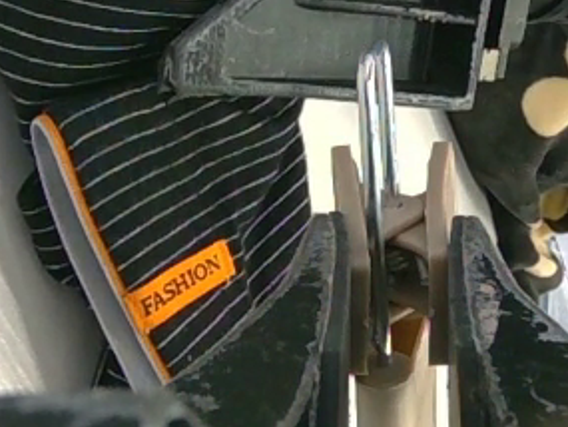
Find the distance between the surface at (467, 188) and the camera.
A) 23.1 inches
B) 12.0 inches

A

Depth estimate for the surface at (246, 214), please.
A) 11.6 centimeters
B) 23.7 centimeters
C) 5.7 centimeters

B

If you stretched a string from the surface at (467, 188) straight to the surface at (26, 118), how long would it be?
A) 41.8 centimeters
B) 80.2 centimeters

A

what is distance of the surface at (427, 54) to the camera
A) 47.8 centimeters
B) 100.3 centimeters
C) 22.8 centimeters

C

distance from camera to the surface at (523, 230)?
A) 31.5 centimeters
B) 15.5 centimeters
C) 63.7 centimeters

C

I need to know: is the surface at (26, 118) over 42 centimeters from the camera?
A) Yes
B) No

B

